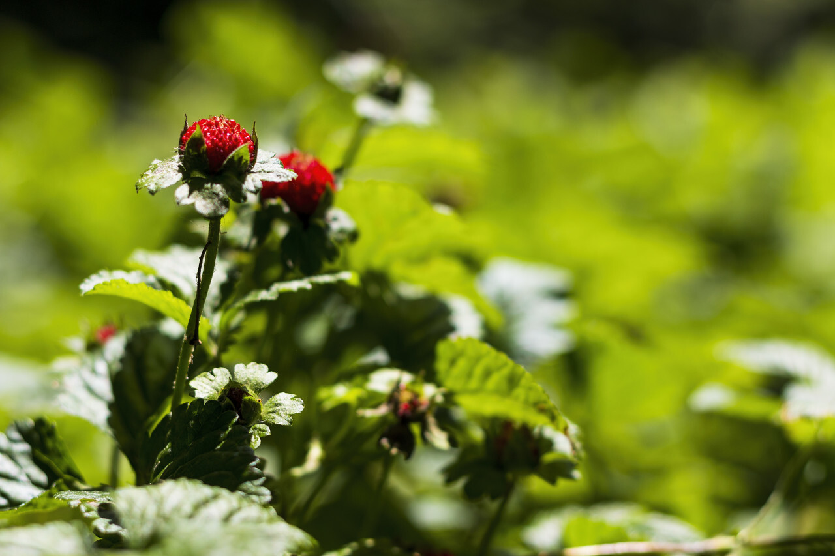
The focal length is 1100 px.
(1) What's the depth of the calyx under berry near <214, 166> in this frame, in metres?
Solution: I'd estimate 0.158 m.
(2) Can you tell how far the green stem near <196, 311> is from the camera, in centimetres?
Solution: The camera is 15.8 cm from the green stem near <196, 311>.
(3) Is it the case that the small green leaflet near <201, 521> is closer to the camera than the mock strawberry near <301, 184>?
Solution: yes
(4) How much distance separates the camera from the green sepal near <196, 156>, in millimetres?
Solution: Looks like 157 mm.
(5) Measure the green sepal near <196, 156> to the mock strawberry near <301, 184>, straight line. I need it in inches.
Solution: Best guess: 1.0 in.
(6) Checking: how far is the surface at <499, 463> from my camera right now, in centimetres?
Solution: About 18.6 cm from the camera.
